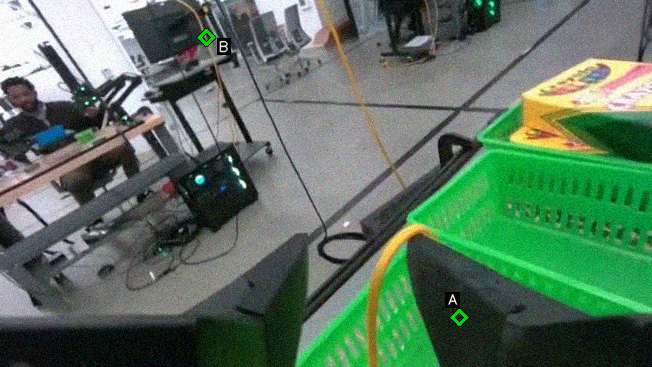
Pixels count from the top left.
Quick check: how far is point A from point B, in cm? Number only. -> 290
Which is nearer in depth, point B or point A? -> point A
